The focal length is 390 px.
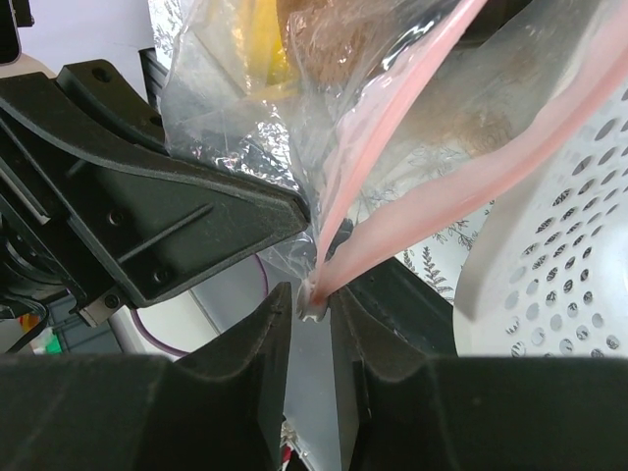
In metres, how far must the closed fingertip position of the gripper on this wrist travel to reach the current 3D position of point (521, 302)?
0.08

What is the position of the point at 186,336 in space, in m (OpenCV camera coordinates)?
(-0.330, 0.249, 0.996)

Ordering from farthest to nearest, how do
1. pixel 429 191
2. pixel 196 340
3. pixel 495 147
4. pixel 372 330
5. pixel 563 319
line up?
1. pixel 196 340
2. pixel 495 147
3. pixel 563 319
4. pixel 429 191
5. pixel 372 330

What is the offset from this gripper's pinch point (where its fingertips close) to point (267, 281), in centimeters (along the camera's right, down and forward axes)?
(-6.2, 3.6, 37.0)

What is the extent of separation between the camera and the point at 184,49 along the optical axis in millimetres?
144

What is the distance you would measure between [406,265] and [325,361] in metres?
0.23

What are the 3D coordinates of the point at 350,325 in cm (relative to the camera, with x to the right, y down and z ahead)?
(0.9, 2.2, 9.7)

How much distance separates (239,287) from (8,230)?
18.18 inches

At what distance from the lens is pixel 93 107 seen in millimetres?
155

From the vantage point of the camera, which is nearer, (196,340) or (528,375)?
(528,375)

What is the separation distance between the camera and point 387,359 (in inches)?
2.95

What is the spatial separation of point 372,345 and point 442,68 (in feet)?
0.59

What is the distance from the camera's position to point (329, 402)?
50.6 centimetres

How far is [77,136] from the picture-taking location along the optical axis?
140mm

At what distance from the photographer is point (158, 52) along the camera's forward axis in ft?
1.79

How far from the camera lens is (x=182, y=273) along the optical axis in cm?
16.4

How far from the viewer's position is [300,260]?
14.3 centimetres

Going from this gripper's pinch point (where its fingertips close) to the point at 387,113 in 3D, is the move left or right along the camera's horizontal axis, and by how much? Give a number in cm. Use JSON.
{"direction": "right", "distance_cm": 1.9}

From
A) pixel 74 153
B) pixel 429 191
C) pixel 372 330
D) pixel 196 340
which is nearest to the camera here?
pixel 372 330

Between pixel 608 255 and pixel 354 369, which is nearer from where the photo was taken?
pixel 354 369

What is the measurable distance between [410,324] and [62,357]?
0.30m

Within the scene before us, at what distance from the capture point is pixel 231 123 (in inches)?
5.54

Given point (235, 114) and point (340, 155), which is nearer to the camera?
point (340, 155)

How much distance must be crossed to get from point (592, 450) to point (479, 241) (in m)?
0.11

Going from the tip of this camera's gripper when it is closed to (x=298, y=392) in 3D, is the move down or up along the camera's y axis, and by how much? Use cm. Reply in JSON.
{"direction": "down", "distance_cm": 21.5}

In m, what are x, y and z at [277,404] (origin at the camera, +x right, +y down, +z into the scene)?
(-0.010, 0.045, 0.106)

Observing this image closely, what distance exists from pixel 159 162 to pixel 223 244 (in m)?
0.04
